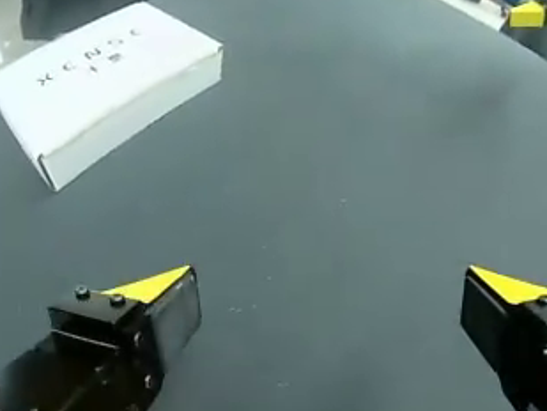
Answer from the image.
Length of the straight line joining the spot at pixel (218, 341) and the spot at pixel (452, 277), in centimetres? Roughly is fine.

Around 18 centimetres

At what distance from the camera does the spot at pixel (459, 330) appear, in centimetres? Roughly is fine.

Around 23 centimetres

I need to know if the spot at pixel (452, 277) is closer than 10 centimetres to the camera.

No

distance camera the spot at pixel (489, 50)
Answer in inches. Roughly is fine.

Around 20 inches

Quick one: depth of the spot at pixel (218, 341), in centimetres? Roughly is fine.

Around 22 centimetres

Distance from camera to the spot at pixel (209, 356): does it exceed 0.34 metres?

No

